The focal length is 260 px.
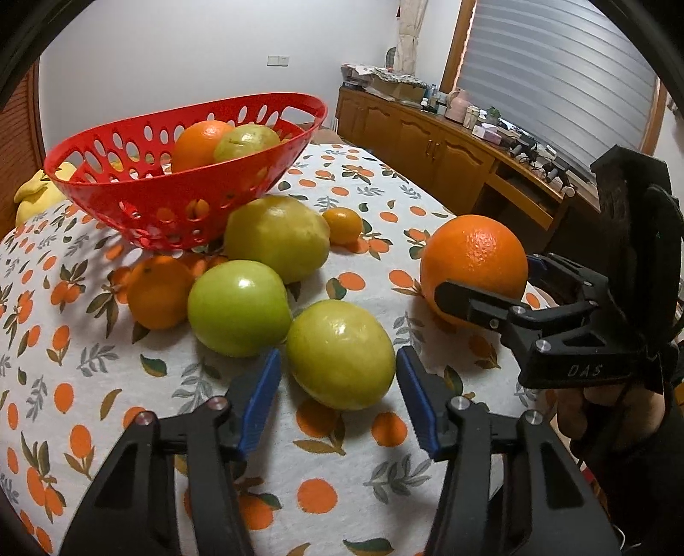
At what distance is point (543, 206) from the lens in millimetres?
920

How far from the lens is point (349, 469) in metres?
0.108

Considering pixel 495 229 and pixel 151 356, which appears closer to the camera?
pixel 151 356

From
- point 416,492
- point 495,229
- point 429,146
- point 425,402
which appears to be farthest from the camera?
point 429,146

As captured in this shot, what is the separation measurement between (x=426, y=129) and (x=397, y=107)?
0.975ft

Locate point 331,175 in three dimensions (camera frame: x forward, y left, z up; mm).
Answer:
(319, 11, 140)

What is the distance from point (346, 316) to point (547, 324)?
9.4cm

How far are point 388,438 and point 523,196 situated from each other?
1277 millimetres

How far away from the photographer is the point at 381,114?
157.2 cm

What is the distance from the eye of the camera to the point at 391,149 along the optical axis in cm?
161.6

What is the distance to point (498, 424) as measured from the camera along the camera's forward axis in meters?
0.066

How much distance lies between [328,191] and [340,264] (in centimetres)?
12.3

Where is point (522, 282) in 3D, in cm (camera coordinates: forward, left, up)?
(13.6, -11.4, 0.2)

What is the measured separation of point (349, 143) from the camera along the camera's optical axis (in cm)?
193.4

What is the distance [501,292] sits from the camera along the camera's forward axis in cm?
13.2

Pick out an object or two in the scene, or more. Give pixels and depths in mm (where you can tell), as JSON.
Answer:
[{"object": "smaller mandarin", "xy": [342, 225], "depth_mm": 205}, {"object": "green apple-like fruit", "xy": [237, 308], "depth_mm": 110}, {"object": "yellow-green pear-like fruit", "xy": [276, 235], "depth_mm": 140}, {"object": "perforated red plastic basket", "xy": [128, 141]}]

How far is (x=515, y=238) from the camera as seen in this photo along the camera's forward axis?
0.473 feet

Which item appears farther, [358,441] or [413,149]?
[413,149]
